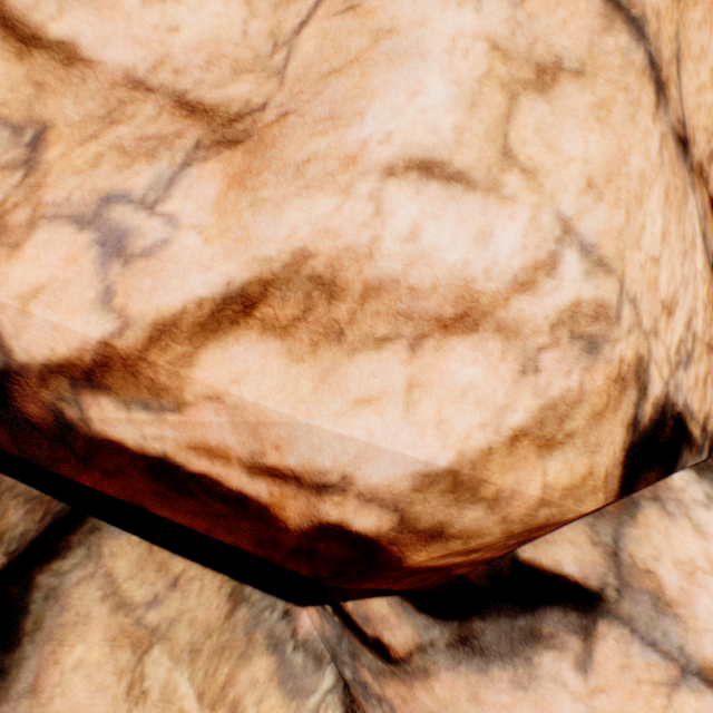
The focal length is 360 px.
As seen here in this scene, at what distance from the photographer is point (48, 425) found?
232 cm

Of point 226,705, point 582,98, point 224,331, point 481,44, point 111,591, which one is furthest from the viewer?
point 111,591

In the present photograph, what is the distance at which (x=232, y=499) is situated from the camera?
2.28 metres

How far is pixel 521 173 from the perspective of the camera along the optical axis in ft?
7.26

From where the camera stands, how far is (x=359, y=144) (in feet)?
6.98

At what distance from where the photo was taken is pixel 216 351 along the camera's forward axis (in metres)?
1.89

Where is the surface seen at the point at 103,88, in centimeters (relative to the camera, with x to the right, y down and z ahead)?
(-173, -183, 243)

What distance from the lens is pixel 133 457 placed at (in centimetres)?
229

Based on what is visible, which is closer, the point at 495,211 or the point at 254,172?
the point at 495,211

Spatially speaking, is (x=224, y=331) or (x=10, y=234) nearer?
(x=224, y=331)

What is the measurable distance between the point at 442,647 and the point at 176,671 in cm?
284

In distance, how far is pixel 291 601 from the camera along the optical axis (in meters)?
4.68

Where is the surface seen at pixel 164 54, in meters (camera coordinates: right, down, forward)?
(-1.34, -2.11, 2.49)

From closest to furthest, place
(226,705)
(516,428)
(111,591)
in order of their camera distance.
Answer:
(516,428), (226,705), (111,591)

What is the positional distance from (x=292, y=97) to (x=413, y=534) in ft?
9.83

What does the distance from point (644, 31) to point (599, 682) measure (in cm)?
512

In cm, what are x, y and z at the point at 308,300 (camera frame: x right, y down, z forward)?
(-27, -31, 197)

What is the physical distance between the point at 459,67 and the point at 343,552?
10.2 feet

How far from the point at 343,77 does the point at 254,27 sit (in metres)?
0.95

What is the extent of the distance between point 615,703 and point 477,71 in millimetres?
4882

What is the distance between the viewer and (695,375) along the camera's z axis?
3.07 metres

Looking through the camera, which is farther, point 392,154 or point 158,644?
point 158,644

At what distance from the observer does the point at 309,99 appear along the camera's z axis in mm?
2365
